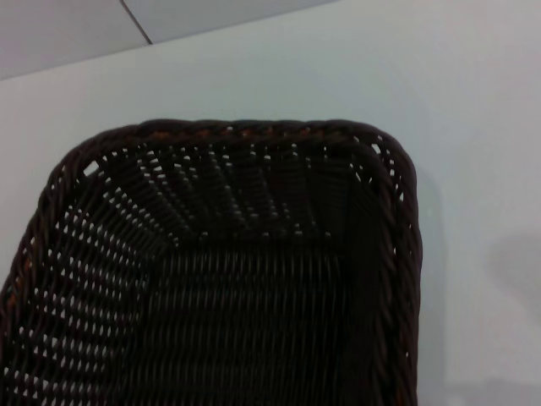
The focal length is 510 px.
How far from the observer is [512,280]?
1.041ft

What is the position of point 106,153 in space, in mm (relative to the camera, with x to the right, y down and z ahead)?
(-105, -31, 316)

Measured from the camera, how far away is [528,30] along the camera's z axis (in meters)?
0.392

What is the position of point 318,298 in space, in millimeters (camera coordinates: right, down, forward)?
(28, 63, 344)

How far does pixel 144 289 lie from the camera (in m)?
0.378

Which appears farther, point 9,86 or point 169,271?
point 9,86

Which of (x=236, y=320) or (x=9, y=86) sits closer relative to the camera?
(x=236, y=320)

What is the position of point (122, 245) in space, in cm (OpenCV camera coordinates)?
(-10.9, 3.0, 36.5)

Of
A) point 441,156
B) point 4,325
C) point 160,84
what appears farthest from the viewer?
point 160,84

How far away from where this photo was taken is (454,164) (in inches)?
14.19

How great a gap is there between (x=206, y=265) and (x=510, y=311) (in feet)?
0.674

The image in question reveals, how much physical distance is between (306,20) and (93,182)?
0.806 ft

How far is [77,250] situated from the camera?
0.330 metres

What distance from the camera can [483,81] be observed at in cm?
38.3

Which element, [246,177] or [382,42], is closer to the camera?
[246,177]

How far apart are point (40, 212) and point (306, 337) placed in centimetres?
18.2

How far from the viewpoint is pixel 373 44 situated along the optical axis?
427 millimetres

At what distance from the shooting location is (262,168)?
308mm

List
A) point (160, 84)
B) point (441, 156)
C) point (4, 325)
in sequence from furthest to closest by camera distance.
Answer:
1. point (160, 84)
2. point (441, 156)
3. point (4, 325)

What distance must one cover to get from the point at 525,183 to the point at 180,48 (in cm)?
32.2

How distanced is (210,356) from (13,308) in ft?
0.408

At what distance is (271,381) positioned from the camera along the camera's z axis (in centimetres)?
32.6

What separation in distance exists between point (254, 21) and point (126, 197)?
221 millimetres
